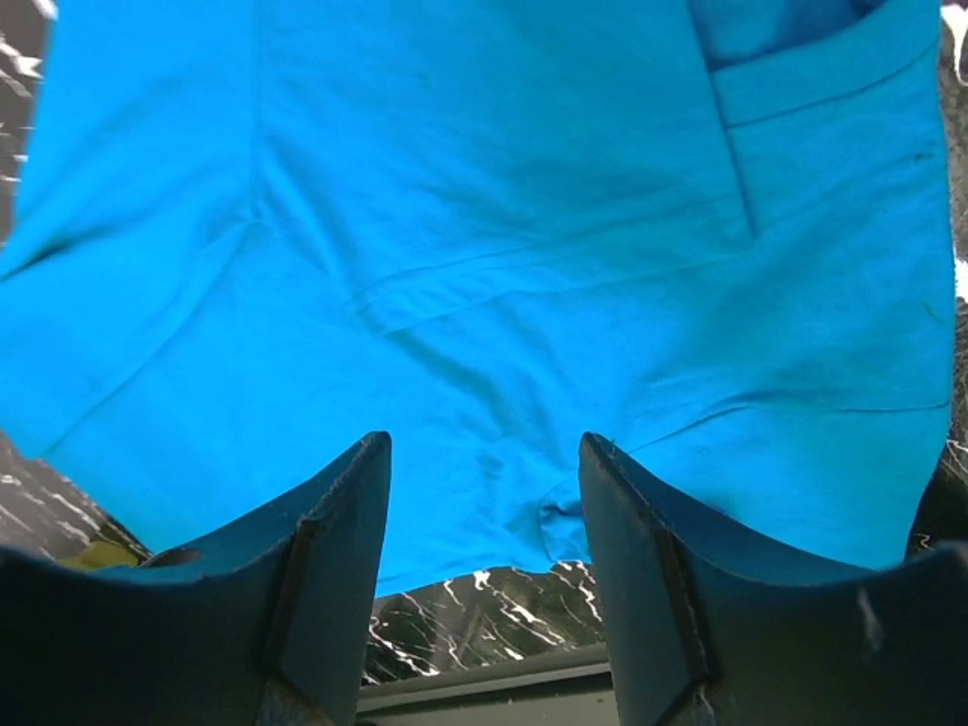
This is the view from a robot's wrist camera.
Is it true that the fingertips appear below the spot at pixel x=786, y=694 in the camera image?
no

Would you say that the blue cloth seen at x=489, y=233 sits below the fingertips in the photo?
no

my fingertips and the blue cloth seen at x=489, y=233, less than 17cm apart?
yes

